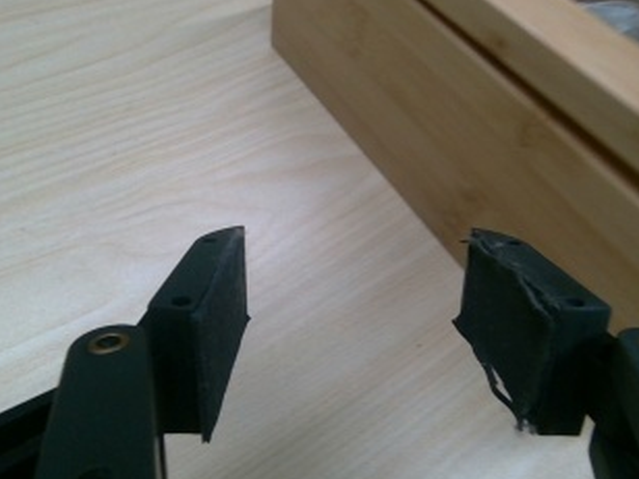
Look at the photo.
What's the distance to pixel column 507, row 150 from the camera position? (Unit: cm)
13.8 centimeters.
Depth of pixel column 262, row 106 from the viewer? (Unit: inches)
8.5 inches.
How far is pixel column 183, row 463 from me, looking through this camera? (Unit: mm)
135 millimeters.
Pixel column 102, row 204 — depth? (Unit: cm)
17.7 centimeters.
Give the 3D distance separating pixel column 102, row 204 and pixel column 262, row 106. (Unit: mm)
86 millimeters.
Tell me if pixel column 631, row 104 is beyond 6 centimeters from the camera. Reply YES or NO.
YES.
